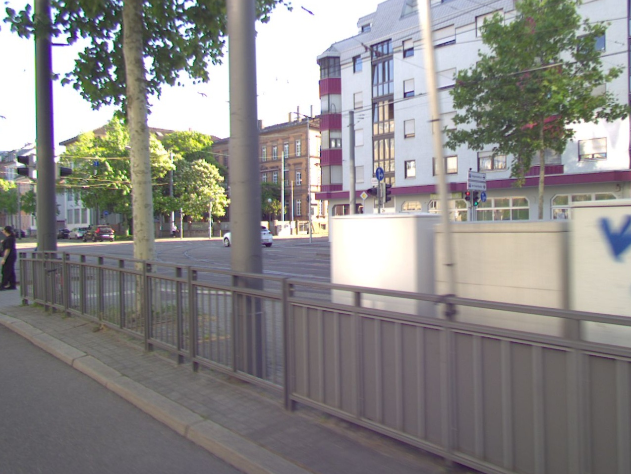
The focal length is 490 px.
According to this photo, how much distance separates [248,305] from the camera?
10120 millimetres

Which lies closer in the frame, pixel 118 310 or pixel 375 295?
pixel 118 310

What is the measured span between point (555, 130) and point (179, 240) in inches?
2071

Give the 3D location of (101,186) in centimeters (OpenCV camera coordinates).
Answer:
(-2853, -661, 6950)

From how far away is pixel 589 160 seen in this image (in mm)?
24982

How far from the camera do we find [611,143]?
79.0ft

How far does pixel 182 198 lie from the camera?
62.4 meters

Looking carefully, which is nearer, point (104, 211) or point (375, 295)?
point (375, 295)

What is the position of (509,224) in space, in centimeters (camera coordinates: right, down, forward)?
(1178, -72, 2905)

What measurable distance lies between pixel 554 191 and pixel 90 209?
59.8 meters

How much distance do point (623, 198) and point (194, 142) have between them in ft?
205

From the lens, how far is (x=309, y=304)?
9.86 meters

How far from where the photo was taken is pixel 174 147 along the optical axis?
74.2 m

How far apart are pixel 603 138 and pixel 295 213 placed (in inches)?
2035

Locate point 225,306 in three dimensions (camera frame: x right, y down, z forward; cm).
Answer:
(-178, 134, 1018)

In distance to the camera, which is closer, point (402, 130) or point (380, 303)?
point (380, 303)

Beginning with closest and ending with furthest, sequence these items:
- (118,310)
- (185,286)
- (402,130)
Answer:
(185,286)
(118,310)
(402,130)

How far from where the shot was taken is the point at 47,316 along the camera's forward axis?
827cm

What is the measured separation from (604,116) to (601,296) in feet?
53.3

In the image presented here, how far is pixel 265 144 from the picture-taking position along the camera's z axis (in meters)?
77.7

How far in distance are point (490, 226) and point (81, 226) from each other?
71049mm

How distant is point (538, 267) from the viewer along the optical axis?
2.47 metres

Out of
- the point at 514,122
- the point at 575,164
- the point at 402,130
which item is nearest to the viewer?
the point at 514,122
